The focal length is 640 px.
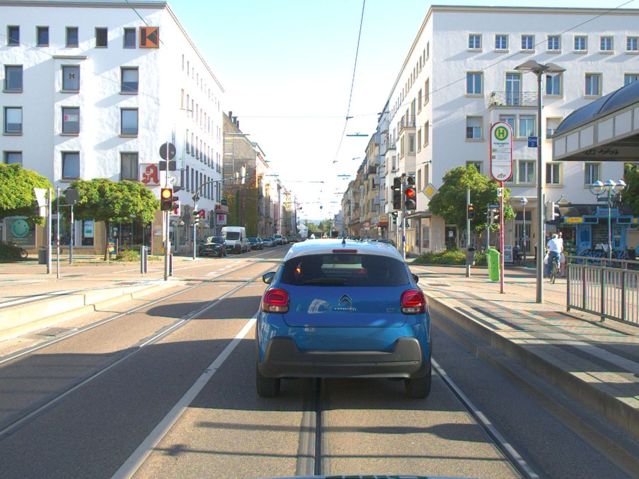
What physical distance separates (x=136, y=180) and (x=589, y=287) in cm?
4224

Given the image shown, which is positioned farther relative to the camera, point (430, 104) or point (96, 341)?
point (430, 104)

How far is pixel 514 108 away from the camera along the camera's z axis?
47.2m

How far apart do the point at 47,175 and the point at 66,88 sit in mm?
6338

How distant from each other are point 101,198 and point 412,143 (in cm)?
2865

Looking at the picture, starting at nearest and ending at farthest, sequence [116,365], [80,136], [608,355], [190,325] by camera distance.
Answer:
[608,355] < [116,365] < [190,325] < [80,136]

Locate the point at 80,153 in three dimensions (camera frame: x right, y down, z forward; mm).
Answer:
(-17534, -6055, 47986)

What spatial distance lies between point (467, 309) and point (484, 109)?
1579 inches

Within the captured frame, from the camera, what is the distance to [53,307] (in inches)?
462

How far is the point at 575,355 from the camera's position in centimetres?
646

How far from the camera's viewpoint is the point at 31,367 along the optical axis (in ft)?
25.7

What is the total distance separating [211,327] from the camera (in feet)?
36.2

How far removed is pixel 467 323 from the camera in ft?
33.0

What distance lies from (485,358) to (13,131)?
52835 millimetres

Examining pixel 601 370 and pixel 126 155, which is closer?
pixel 601 370

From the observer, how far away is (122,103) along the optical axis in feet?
158

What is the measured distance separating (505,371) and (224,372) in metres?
3.19

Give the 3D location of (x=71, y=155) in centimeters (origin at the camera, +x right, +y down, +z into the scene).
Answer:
(-1855, -603, 4891)

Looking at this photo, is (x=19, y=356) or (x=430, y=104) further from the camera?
(x=430, y=104)

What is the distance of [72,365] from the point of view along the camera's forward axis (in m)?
7.81

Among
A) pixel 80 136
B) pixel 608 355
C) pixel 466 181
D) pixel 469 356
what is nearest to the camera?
pixel 608 355

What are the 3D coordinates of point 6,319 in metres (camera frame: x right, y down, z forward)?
(-4.76, 1.17, 10.01)

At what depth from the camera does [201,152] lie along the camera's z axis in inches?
2508
